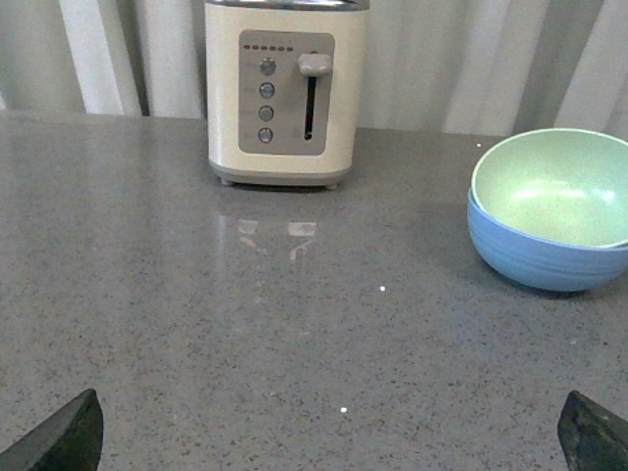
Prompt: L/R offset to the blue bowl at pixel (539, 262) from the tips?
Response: Right: 17.8 centimetres.

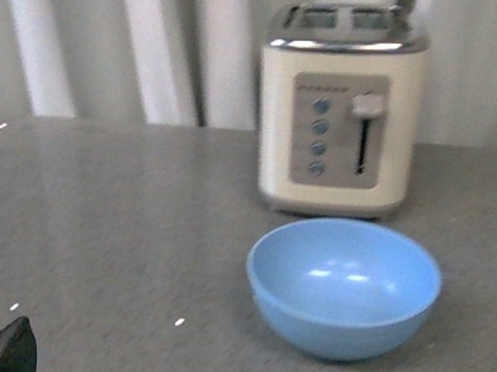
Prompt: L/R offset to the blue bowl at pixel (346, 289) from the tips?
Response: Right: 10.1 centimetres.

